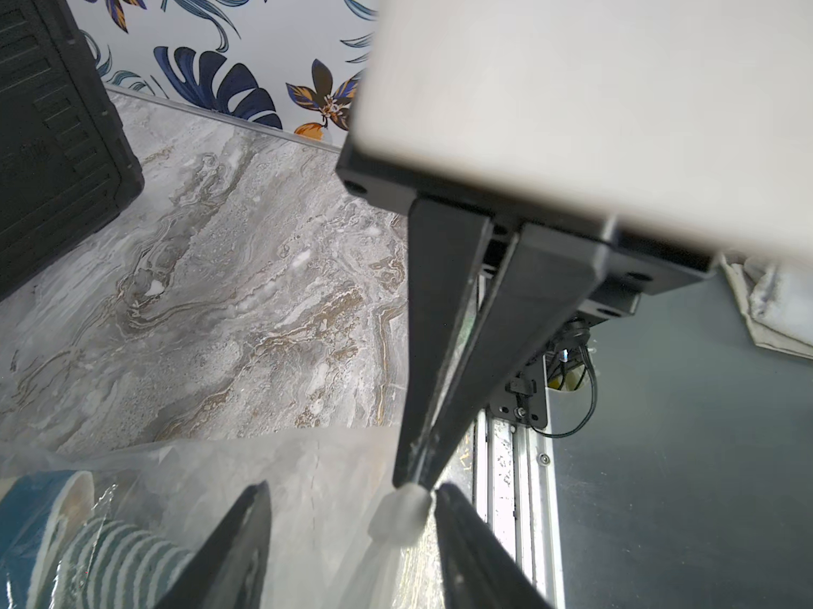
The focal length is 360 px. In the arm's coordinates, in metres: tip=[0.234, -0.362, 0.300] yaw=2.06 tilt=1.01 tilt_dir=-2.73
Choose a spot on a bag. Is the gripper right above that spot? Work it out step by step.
Bag: at (399, 514)
Spot straight below the gripper: (315, 526)
Gap right in the picture ≈ 0.013 m
Gap up in the picture ≈ -0.001 m
Picture right, in the arm's axes = (cos(yaw), sin(yaw)) = (cos(2.06), sin(2.06)) = (-0.470, 0.883)
Picture up, in the arm's axes = (-sin(yaw), cos(yaw)) = (-0.883, -0.470)
Move = gap right * picture right + gap up * picture up = 0.013 * (-0.470, 0.883) + (-0.001) * (-0.883, -0.470) = (-0.005, 0.012) m
Goal = tip + move = (0.234, -0.362) + (-0.005, 0.012) = (0.229, -0.350) m
Distance to move = sqrt((-0.005)^2 + 0.012^2) = 0.013 m
Lined up (within 0.02 m)? 0.013 < 0.02, so yes
